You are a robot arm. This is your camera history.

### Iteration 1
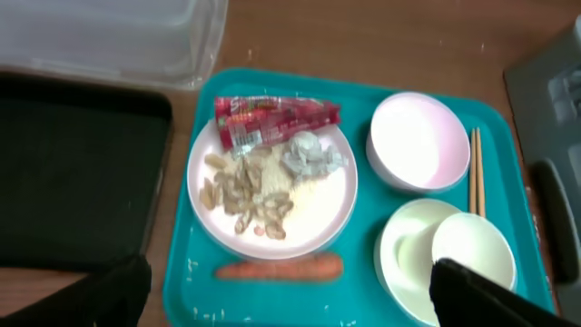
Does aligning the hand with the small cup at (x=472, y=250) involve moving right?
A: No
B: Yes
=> B
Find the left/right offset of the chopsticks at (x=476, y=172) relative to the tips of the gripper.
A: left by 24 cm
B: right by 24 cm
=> B
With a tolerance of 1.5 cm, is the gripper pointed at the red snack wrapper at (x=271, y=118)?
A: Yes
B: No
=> B

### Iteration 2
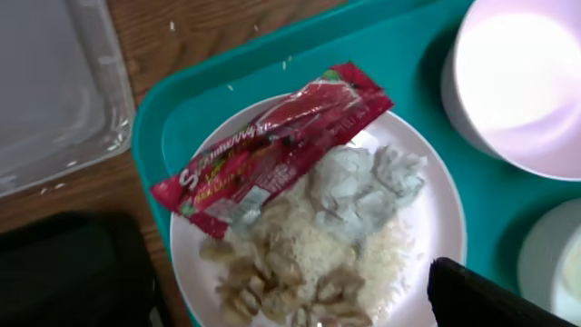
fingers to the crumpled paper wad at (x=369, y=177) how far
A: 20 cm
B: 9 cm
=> B
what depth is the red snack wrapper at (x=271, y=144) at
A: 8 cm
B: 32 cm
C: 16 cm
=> C
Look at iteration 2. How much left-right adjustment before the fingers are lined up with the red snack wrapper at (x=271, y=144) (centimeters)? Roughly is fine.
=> Left by 1 cm
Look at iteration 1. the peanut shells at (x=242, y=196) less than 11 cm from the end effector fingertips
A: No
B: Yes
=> A
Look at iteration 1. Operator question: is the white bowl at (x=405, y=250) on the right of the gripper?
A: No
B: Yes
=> B
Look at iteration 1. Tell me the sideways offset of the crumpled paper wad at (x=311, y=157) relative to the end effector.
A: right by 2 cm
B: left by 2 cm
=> A
